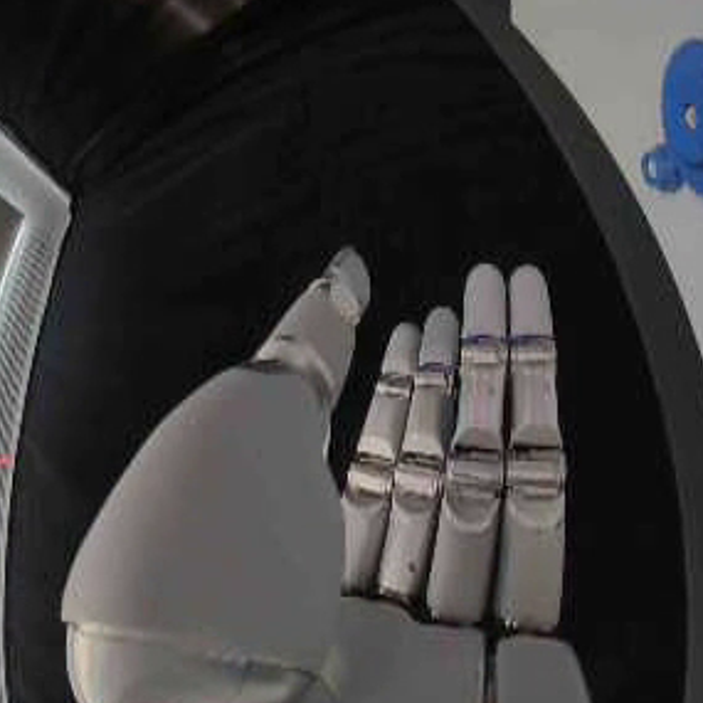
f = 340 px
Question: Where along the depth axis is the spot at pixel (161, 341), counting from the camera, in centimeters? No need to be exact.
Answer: 81 centimeters.

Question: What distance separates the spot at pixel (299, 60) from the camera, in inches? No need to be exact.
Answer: 42 inches.

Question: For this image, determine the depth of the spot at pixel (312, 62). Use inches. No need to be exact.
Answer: 41 inches.

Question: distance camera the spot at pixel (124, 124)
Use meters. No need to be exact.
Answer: 1.24 meters.

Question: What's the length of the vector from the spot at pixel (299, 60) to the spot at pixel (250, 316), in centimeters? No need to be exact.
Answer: 85 centimeters.

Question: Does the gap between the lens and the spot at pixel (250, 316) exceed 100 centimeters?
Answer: No.

